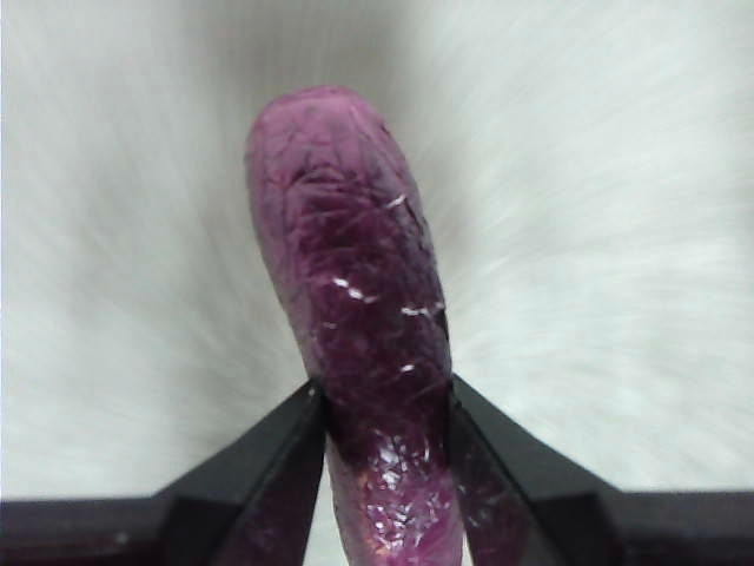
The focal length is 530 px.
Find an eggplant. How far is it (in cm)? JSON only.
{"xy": [342, 229], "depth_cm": 10.6}
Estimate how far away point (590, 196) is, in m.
0.250
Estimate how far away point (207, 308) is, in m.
0.214
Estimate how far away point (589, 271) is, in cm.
24.7
